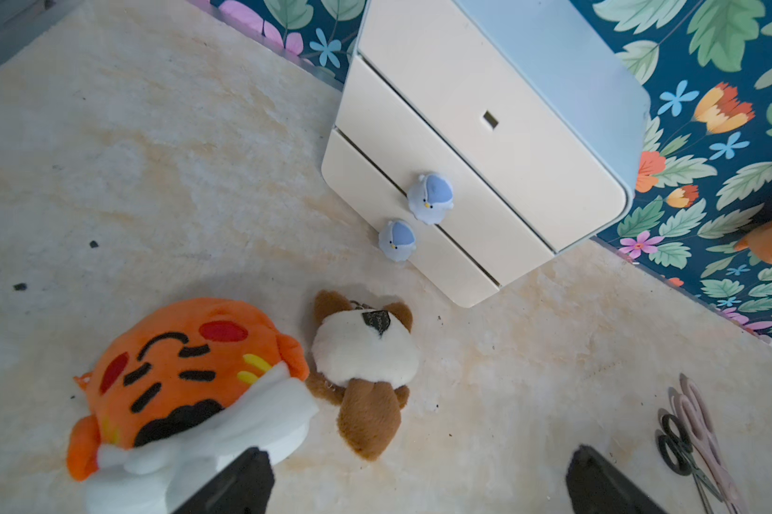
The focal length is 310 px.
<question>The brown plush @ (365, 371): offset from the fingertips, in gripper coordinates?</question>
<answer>left by 1.5 inches; down by 2.0 inches; forward by 3.7 inches</answer>
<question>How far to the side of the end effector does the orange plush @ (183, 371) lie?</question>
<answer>left by 4.2 inches</answer>
